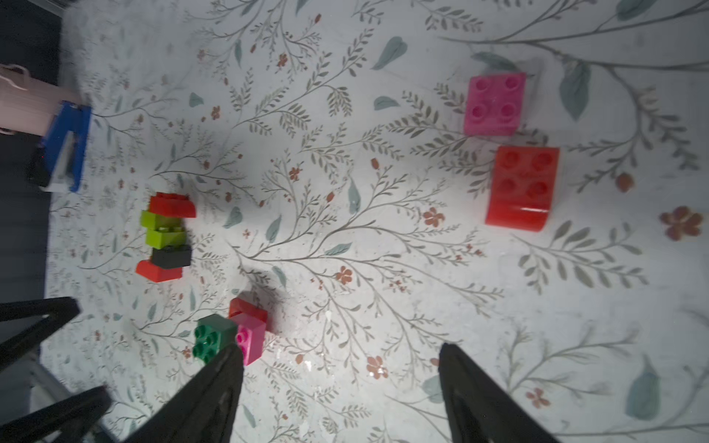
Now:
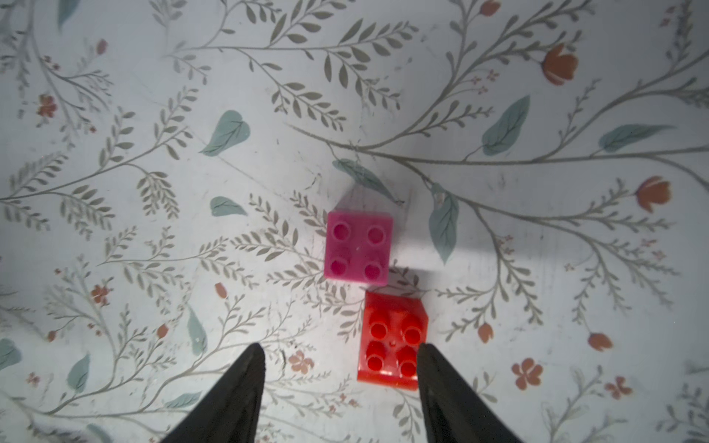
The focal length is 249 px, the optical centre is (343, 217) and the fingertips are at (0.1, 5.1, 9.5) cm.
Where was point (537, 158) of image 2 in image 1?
[681, 11]
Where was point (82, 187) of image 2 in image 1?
[294, 105]
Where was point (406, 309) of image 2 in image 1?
[538, 150]
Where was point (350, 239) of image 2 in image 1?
[488, 92]
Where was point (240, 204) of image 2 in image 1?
[395, 99]
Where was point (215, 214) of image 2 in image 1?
[376, 109]
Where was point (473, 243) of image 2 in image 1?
[607, 99]
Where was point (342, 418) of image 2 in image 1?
[468, 266]
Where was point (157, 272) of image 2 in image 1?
[332, 155]
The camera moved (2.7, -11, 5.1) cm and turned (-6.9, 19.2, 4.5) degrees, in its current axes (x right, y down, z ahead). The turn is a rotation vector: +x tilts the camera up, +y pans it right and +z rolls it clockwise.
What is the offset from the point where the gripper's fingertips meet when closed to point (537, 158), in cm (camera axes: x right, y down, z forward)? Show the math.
Match in image 1: (681, 11)
Lens distortion: small, but non-square pixels can throw off triangulation
Depth ≈ 12.4 cm
Right of the camera = (x - centre x) · depth / focal length = (537 - 343) · 12.4 / 249 = 9.7 cm
Down from the camera = (y - centre y) · depth / focal length = (158 - 217) · 12.4 / 249 = -2.9 cm
From the fingertips = (right, down, depth) - fingertips = (9.7, -2.9, 12.4) - (0.1, 5.1, 9.5) = (9.6, -8.0, 2.9) cm
Between the fingers? no
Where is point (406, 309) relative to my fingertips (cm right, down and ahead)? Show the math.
Match in image 1: (538, 150)
Lens distortion: small
With the camera's turn undone = (538, 150) rotated by (6.9, -19.2, -4.5) degrees = (427, 121)
Disparity in y = 121 - 309 = -188 px
Pixels from centre = 121 - 217 = -96 px
Depth = (focal length · move down - pixels from centre · move ahead) / disparity = (249 · (-11) - (-96) · 5.1) / (-188) = (-2739 - (-489.6)) / (-188) = -2249.4 / (-188) = 12.0 cm
Right of the camera ≈ 3.1 cm
Down from the camera ≈ 4.2 cm
From the fingertips = (right, down, depth) - fingertips = (3.1, 4.2, 12.0) - (0.1, 5.1, 9.5) = (3.0, -0.9, 2.5) cm
Between the fingers? no
